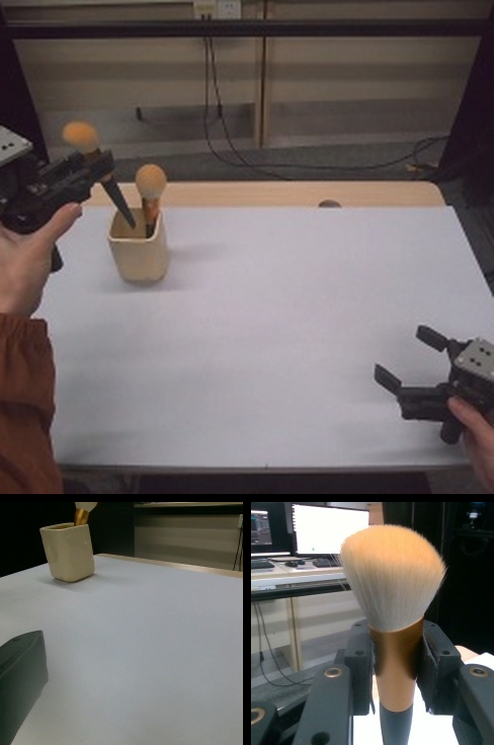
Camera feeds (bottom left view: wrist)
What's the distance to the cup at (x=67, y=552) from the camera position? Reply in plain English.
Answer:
That's 43.3 centimetres.
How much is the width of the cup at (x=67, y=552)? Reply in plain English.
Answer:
The cup at (x=67, y=552): about 10.1 centimetres.
